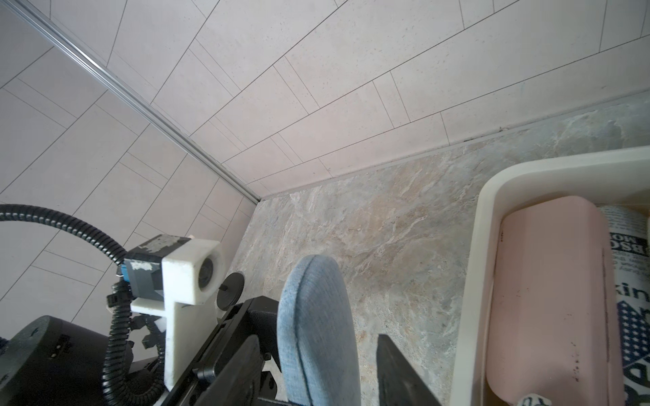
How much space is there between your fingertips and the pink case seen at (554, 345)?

7.3 inches, roughly.

